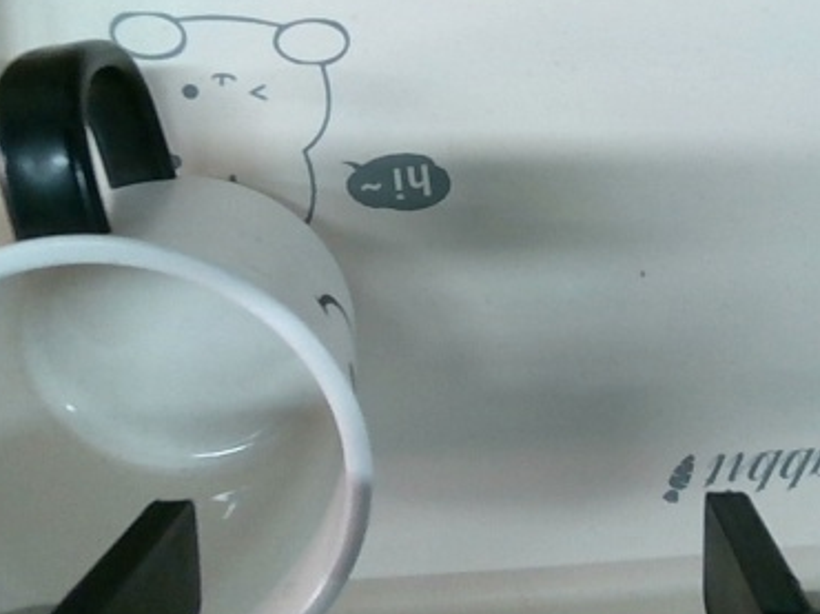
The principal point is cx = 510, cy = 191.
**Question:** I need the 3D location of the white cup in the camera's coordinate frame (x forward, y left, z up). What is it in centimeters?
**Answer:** (20.9, 10.5, -6.9)

